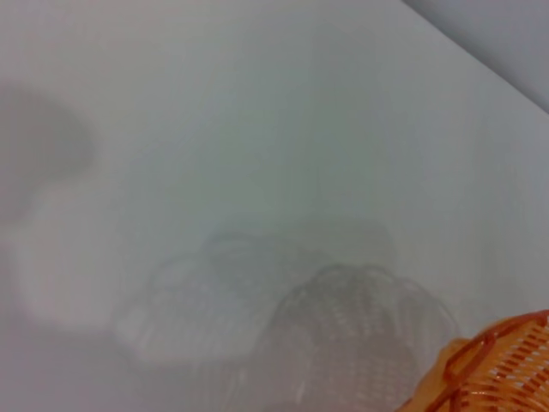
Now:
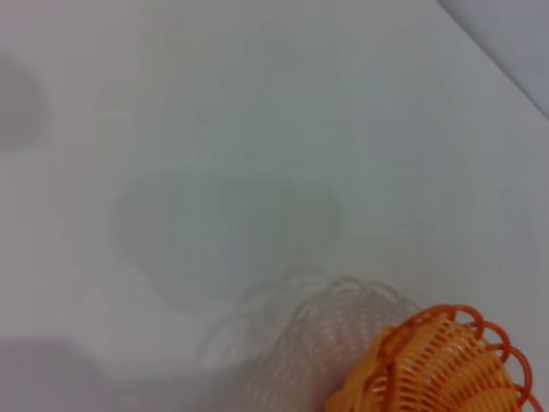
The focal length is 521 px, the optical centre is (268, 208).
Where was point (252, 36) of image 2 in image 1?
[360, 143]
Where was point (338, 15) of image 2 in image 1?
[426, 114]
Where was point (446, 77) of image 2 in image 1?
[524, 151]
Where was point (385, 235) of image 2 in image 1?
[472, 295]
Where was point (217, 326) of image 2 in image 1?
[342, 370]
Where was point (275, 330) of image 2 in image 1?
[384, 375]
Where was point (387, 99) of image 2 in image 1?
[470, 178]
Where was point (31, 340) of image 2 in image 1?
[227, 376]
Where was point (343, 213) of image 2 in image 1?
[435, 278]
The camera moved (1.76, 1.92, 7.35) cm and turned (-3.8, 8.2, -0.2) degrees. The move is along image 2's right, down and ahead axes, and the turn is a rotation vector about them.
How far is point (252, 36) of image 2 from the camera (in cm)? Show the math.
In image 1: (360, 143)
Lens distortion: small
With the camera's turn undone = (360, 143) rotated by (3.8, -8.2, 0.2) degrees = (285, 109)
Disparity in y = 109 - 36 = 73 px
Pixels from centre = 109 - 208 = -99 px
Depth = (focal length * move down - pixels from centre * move ahead) / disparity = (521 * 1.92 - (-99) * 7.35) / 73 = (1000.32 - (-727.65)) / 73 = 1727.97 / 73 = 23.7 cm
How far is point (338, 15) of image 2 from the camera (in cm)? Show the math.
In image 1: (426, 114)
Lens distortion: small
With the camera's turn undone = (426, 114) rotated by (3.8, -8.2, 0.2) degrees = (349, 82)
Disparity in y = 82 - 15 = 67 px
Pixels from centre = 82 - 208 = -126 px
Depth = (focal length * move down - pixels from centre * move ahead) / disparity = (521 * 1.92 - (-126) * 7.35) / 67 = (1000.32 - (-926.1)) / 67 = 1926.42 / 67 = 28.8 cm
